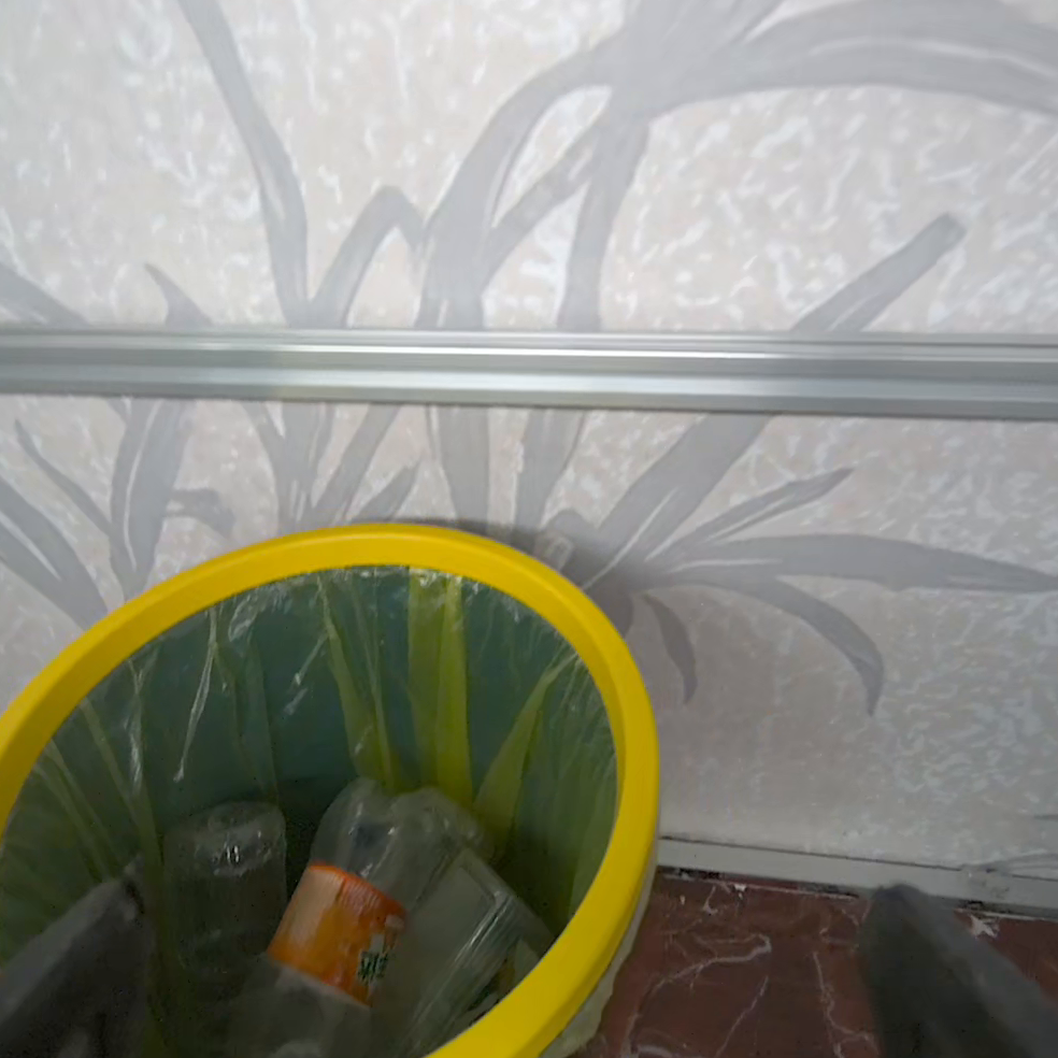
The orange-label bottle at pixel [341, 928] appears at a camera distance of 34.8 cm.
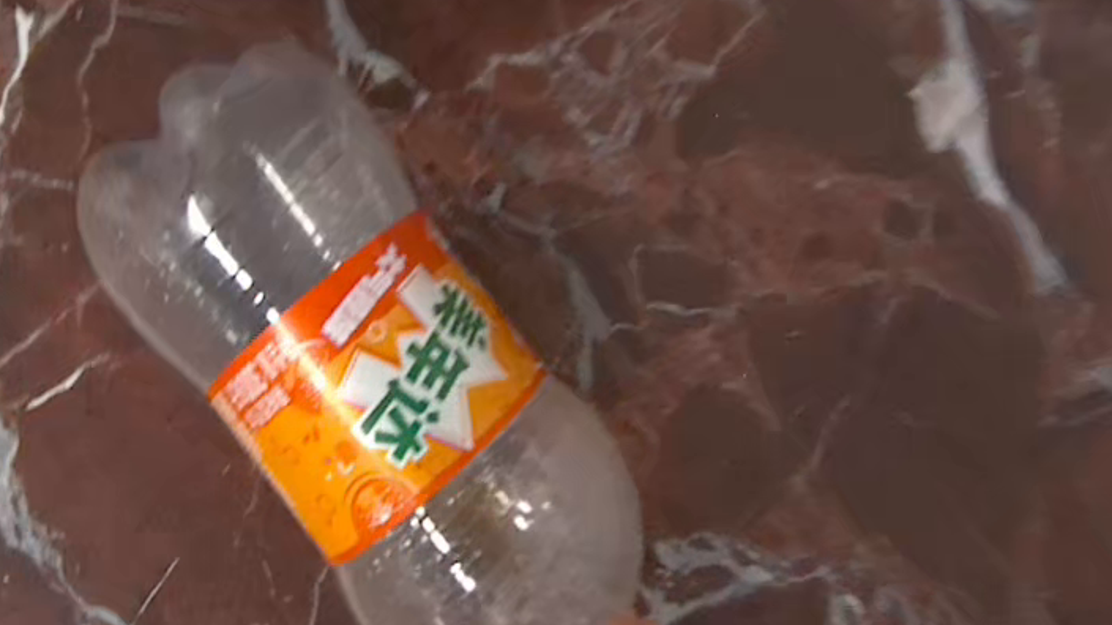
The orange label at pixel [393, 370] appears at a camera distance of 19.4 cm.
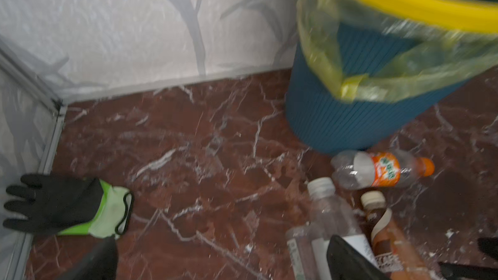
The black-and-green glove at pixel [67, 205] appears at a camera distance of 38.0 cm.
